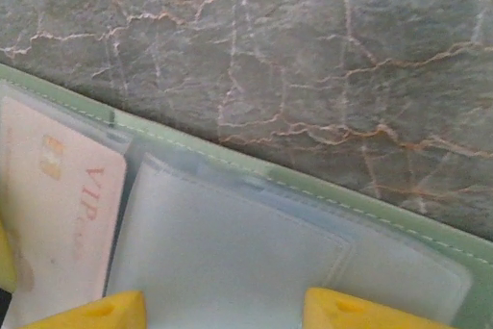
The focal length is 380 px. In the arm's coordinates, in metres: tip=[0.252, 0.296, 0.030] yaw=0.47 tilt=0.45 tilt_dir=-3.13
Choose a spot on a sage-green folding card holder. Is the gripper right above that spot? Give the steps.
Sage-green folding card holder: pixel (489, 270)
Where the gripper would land: (234, 289)
Error right in the image ≈ 0.056 m
Error up in the image ≈ 0.015 m
Image right, in the arm's axes = (cos(yaw), sin(yaw)) = (cos(0.47), sin(0.47)) = (0.892, 0.453)
Image up, in the arm's axes = (-sin(yaw), cos(yaw)) = (-0.453, 0.892)
Move = error right × image right + error up × image up = 0.056 × (0.892, 0.453) + 0.015 × (-0.453, 0.892) = (0.043, 0.039) m
Goal = tip + move = (0.252, 0.296) + (0.043, 0.039) = (0.295, 0.335) m
Length of the move = √(0.043² + 0.039²) = 0.058 m
Lined up (within 0.02 m)? 0.058 ≥ 0.02, so no
